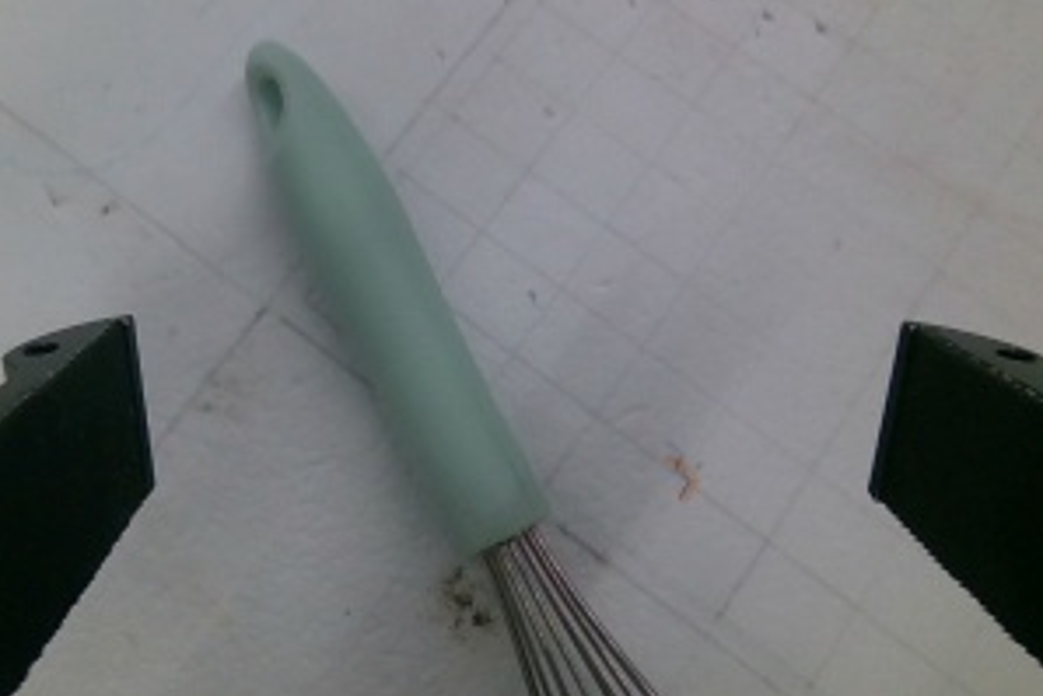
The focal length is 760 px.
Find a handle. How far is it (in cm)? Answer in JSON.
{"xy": [393, 320], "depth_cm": 16.9}
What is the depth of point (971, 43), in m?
0.195
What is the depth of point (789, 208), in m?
0.186
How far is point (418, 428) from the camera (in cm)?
16.5
